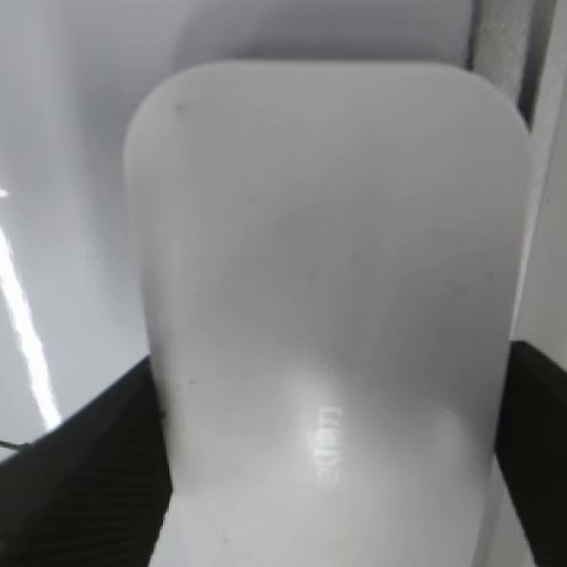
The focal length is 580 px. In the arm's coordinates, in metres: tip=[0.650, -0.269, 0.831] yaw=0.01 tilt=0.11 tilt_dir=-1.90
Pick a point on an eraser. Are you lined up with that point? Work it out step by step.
Eraser: at (325, 307)
Going straight down, the gripper lands at: (339, 383)
Offset right in the picture ≈ -0.002 m
Offset up in the picture ≈ 0.028 m
Picture right, in the arm's axes = (cos(yaw), sin(yaw)) = (cos(0.01), sin(0.01)) = (1.000, 0.010)
Picture up, in the arm's axes = (-sin(yaw), cos(yaw)) = (-0.010, 1.000)
Move = offset right × picture right + offset up × picture up = -0.002 × (1.000, 0.010) + 0.028 × (-0.010, 1.000) = (-0.002, 0.028) m
Target = tip + move = (0.650, -0.269) + (-0.002, 0.028) = (0.648, -0.241) m
Distance to move = √((-0.002)² + 0.028²) = 0.028 m
Lined up (within 0.02 m)? 0.028 ≥ 0.02, so no
